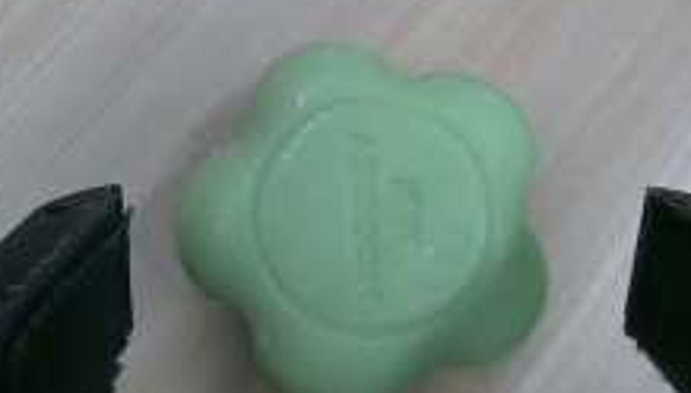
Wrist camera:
**How far into the scene is point [486, 26], counting from the camera (m)?**
0.156 meters.

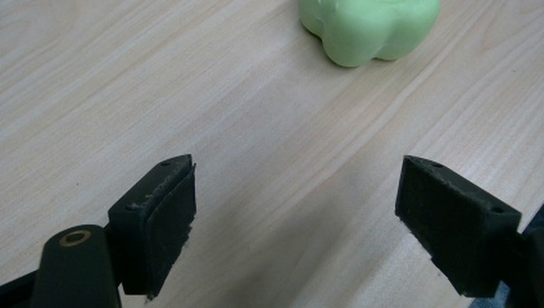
**How far into the scene is point [270, 218], counting from the camera (m)?**
0.126 meters.

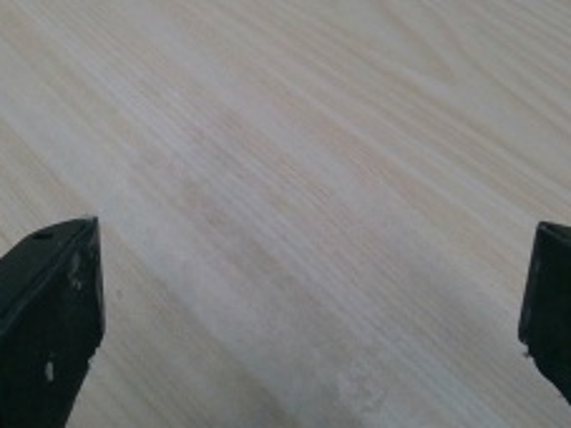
**How far into the scene is point [215, 114], counting from the camera (m)?**
0.179 meters.

